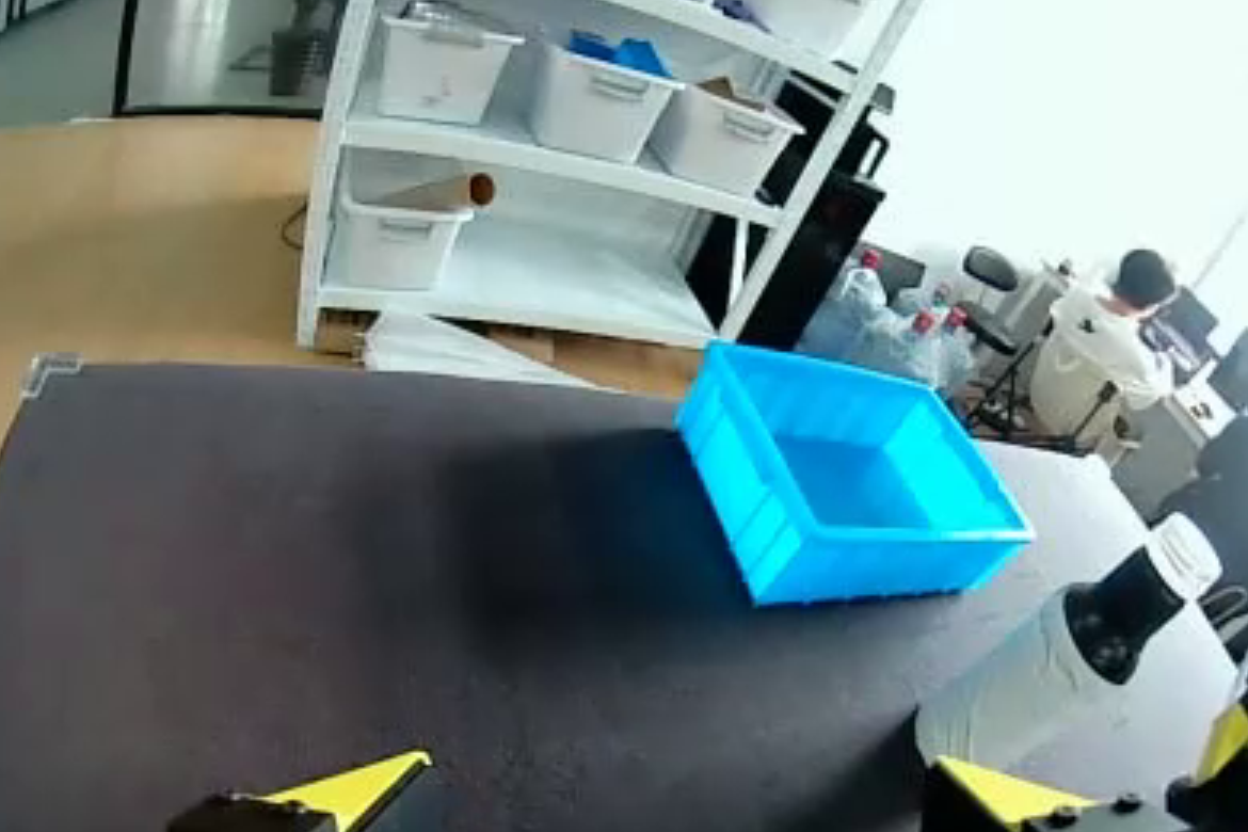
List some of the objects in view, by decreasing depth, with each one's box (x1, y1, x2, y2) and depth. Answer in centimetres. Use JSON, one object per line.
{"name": "computer monitor", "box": [1152, 288, 1219, 362], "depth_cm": 219.3}
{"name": "white bottle", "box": [797, 250, 886, 362], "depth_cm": 197.9}
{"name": "white metal shelf", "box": [323, 214, 714, 349], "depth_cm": 167.4}
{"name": "white storage bin", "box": [653, 86, 803, 195], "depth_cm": 135.7}
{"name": "white storage bin", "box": [326, 182, 474, 291], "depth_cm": 133.4}
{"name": "brown cardboard tube", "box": [378, 173, 496, 211], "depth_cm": 132.3}
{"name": "white metal shelf", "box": [342, 86, 781, 227], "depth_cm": 121.7}
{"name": "white storage bin", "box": [531, 42, 682, 163], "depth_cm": 121.7}
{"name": "white storage bin", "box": [378, 13, 525, 125], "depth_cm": 108.1}
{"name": "blue plastic bin", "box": [678, 342, 1034, 605], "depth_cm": 50.6}
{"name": "white bottle", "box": [915, 515, 1219, 768], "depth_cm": 28.8}

